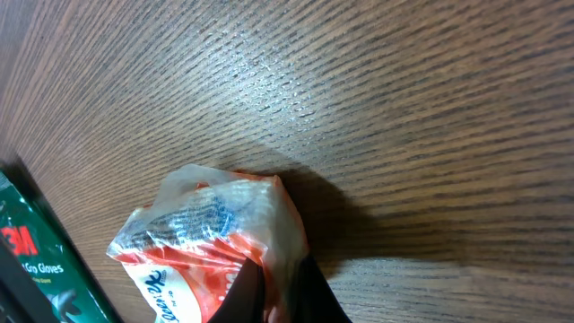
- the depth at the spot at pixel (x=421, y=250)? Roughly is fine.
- around 0.08 m
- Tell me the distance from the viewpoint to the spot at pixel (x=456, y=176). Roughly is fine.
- around 0.07 m
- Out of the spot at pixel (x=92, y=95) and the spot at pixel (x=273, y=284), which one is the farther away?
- the spot at pixel (x=92, y=95)
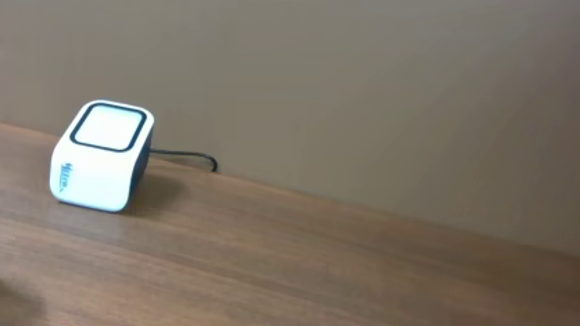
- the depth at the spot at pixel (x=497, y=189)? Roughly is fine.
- around 0.62 m
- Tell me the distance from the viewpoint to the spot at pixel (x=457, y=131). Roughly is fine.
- around 0.60 m
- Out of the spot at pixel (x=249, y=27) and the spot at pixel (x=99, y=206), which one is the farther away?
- the spot at pixel (x=249, y=27)
